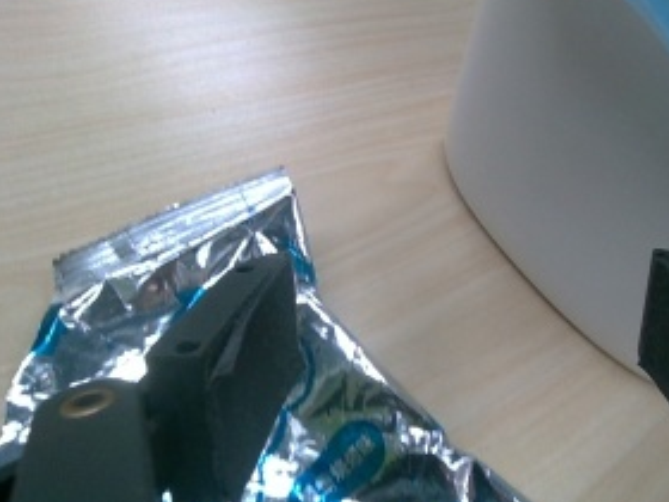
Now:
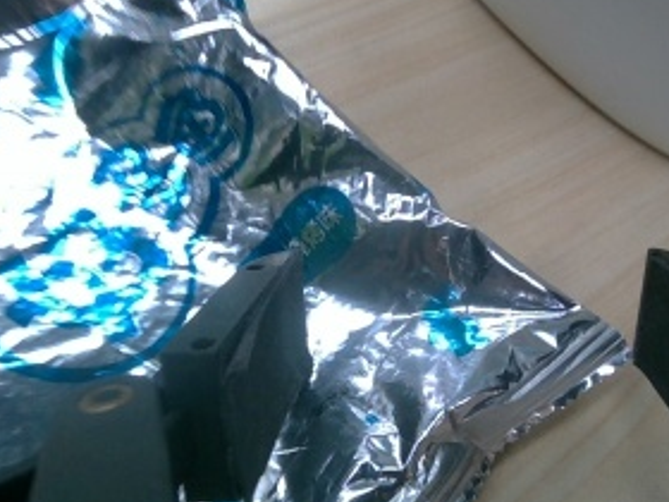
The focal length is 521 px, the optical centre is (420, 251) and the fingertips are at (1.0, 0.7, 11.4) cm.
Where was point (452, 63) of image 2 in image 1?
[462, 287]
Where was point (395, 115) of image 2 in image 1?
[417, 338]
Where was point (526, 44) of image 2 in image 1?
[520, 270]
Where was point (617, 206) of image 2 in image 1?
[594, 419]
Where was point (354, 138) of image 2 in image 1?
[387, 386]
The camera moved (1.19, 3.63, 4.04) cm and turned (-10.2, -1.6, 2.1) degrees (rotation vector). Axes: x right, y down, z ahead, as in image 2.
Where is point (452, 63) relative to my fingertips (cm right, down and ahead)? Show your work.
In image 1: (462, 287)
Lens distortion: small
Corrected for the turn = (462, 287) rotated by (10.2, 1.6, -2.1) degrees = (476, 192)
Shift in y = 192 - 63 = 129 px
Pixels from centre = 192 - 251 = -59 px
Depth = (focal length * move down - pixels from centre * move ahead) / shift = (521 * 3.63 - (-59) * 4.04) / 129 = (1891.23 - (-238.36)) / 129 = 2129.59 / 129 = 16.5 cm
Right of the camera = (x - centre x) * depth / focal length = (452 - 420) * 16.5 / 521 = 1.0 cm
Down from the camera = (y - centre y) * depth / focal length = (63 - 251) * 16.5 / 521 = -6.0 cm
Offset = (right, down, depth) - fingertips = (1.0, -6.0, 16.5) - (1.0, 0.7, 11.4) = (0.0, -6.7, 5.1) cm
Is that point where the fingertips would close? no
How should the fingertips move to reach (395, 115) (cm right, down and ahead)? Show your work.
In image 1: (417, 338)
Lens distortion: small
Corrected for the turn = (417, 338) rotated by (10.2, 1.6, -2.1) degrees = (433, 244)
Shift in y = 244 - 115 = 129 px
Pixels from centre = 244 - 251 = -7 px
Depth = (focal length * move down - pixels from centre * move ahead) / shift = (521 * 3.63 - (-7) * 4.04) / 129 = (1891.23 - (-28.28)) / 129 = 1919.51 / 129 = 14.9 cm
Right of the camera = (x - centre x) * depth / focal length = (395 - 420) * 14.9 / 521 = -0.7 cm
Down from the camera = (y - centre y) * depth / focal length = (115 - 251) * 14.9 / 521 = -3.9 cm
Offset = (right, down, depth) - fingertips = (-0.7, -3.9, 14.9) - (1.0, 0.7, 11.4) = (-1.7, -4.6, 3.5) cm
Is that point where the fingertips would close? no
